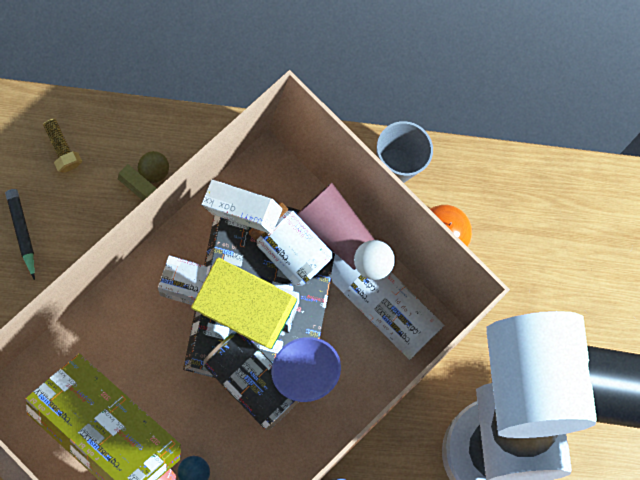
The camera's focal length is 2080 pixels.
Question: Please report the distance between the lens and the bowl seen at (x=306, y=369).
Answer: That's 2.63 m.

Question: Please estimate how far the bowl seen at (x=306, y=369) lies from the cup seen at (x=405, y=149).
Answer: Around 0.41 m.

Question: The jar seen at (x=293, y=247) is less than 6 m from camera, true? (yes/no)
Answer: yes

Question: checking depth order, the cup seen at (x=405, y=149) or the spot at pixel (x=347, y=106) nearer the camera?
Answer: It looks like the cup seen at (x=405, y=149) is nearer.

Question: Of the two, the spot at pixel (x=119, y=39) and the spot at pixel (x=575, y=471), which is closest to the camera?
Answer: The spot at pixel (x=575, y=471) is in front.

